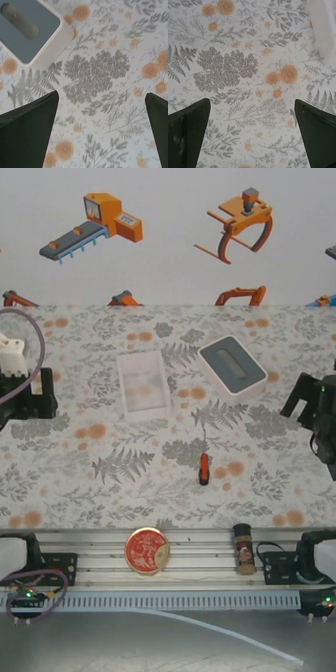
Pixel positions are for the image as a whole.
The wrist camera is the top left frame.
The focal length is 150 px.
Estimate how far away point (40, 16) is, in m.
0.293
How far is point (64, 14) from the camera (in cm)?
35.0
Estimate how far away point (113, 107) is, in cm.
30.3
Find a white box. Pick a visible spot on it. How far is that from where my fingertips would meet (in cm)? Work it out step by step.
Where the fingertips would meet: at (101, 95), depth ≈ 14.9 cm
White box: at (26, 27), depth ≈ 30.3 cm
Ahead = object depth - fingertip depth = 30.3 - 14.9 = 15.4 cm
Right of the fingertips ≈ -15.5 cm
Down from the fingertips ≈ -11.8 cm
Distance = sqrt(ahead^2 + right^2 + down^2) = sqrt(15.4^2 + (-15.5)^2 + (-11.8)^2) = 24.8 cm
